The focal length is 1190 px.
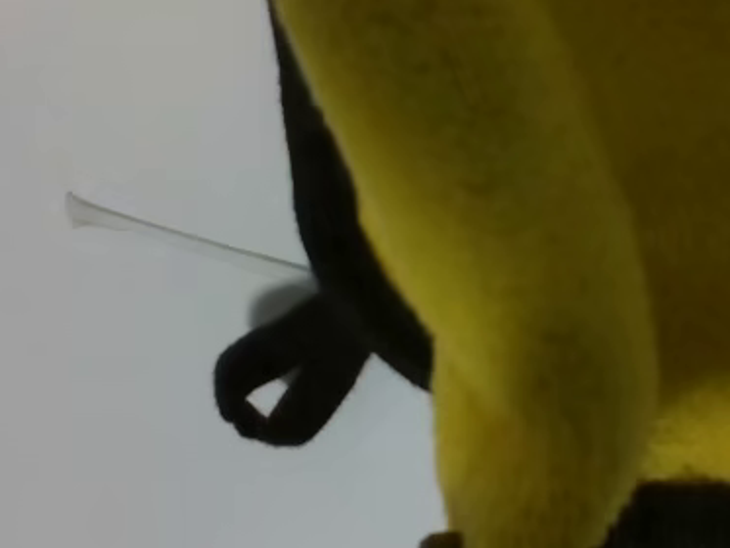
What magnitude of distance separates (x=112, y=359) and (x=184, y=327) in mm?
28

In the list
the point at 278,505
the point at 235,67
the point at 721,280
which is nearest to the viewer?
the point at 721,280

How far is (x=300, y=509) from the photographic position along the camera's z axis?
0.25m

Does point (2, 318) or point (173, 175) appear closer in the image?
point (173, 175)

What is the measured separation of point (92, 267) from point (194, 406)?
37 millimetres

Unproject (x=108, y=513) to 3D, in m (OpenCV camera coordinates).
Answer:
(-0.063, 0.059, 0.299)

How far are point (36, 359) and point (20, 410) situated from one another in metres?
0.02

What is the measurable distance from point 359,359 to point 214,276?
0.04m

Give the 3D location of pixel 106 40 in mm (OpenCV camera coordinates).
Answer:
(-47, -43, 226)

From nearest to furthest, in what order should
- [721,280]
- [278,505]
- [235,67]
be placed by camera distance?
[721,280] → [235,67] → [278,505]

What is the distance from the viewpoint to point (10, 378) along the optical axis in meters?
0.30

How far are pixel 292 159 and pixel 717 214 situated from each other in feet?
0.24

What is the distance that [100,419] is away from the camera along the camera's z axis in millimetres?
283

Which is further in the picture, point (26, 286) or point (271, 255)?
point (26, 286)

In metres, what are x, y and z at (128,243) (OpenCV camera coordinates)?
(-0.048, -0.006, 0.249)

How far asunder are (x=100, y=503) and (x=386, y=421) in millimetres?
104

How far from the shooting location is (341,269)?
0.20m

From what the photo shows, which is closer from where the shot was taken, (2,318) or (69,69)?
(69,69)

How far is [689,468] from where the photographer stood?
0.523ft

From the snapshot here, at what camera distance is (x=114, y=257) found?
0.25 metres

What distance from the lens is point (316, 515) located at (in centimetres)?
25.2

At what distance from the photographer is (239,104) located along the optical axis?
21.4 cm

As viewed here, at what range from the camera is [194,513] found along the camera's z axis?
0.28 meters
